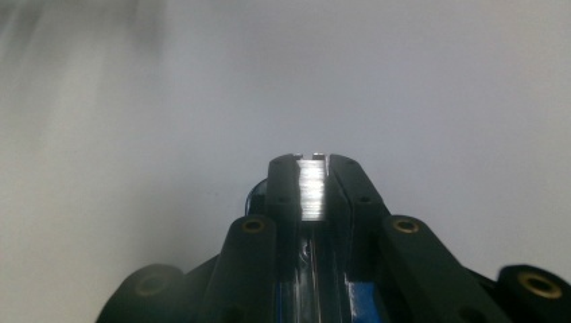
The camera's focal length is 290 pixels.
> Measured from the camera, is point (x=267, y=160) farther than point (x=37, y=55)? Reply YES or NO.
NO
> Kindly provide the distance between point (x=37, y=55) and point (x=185, y=148). Roughly is fine. Say it as you would aloud.
Fifteen centimetres
> Point (x=295, y=84) — depth? Roughly is fine. Say it as you would aloud.
Nineteen centimetres
> Range to point (x=59, y=132)? Roughly is fine. Say it as you would aloud.
Eighteen centimetres
